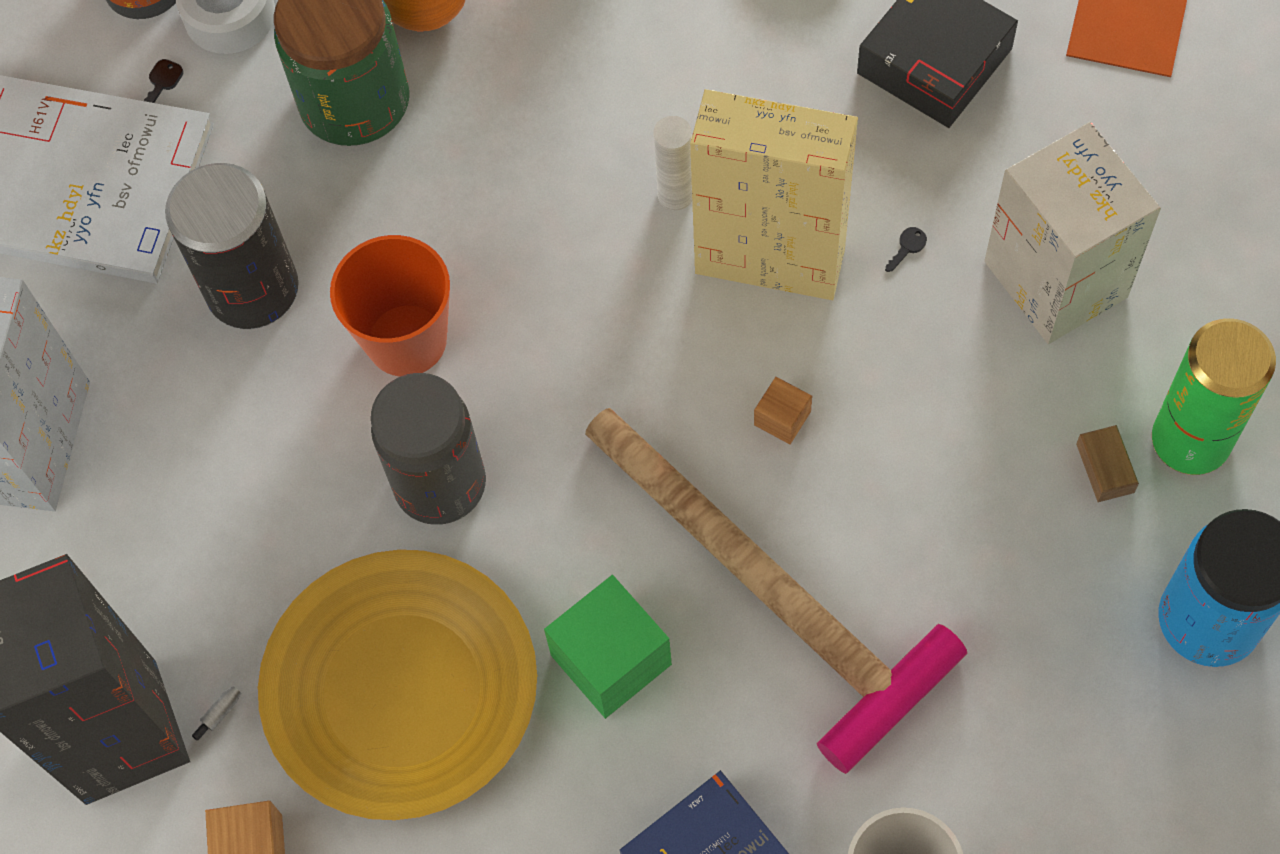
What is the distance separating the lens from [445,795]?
1.337m

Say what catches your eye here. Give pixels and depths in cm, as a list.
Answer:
- box (771,193): 136.9 cm

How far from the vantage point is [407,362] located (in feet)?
4.738

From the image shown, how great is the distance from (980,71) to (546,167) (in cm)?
31.4

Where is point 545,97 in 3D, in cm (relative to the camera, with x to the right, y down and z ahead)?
(-6.9, -23.9, 156.0)

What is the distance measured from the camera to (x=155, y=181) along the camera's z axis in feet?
5.013

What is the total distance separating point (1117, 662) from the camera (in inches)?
54.10

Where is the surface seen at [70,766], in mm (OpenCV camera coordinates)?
(-343, 204, 1294)

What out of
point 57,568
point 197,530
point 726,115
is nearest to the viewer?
point 57,568

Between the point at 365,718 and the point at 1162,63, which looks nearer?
the point at 365,718

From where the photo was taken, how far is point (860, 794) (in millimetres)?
1347

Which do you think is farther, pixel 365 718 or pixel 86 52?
pixel 86 52

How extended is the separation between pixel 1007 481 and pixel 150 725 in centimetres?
57.3

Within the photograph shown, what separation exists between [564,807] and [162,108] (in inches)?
23.25

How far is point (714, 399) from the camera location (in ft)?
4.786

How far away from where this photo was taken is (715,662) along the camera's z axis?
1385 mm

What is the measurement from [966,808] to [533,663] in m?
0.286

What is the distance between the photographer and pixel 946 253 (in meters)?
1.496
